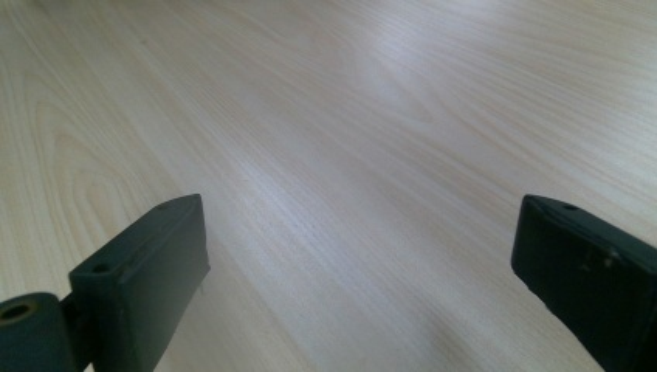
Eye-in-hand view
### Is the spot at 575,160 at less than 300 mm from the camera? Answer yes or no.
yes

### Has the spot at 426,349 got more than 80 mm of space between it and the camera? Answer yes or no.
yes

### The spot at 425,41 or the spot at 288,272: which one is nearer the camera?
the spot at 288,272

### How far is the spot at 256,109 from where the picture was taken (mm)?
204 mm

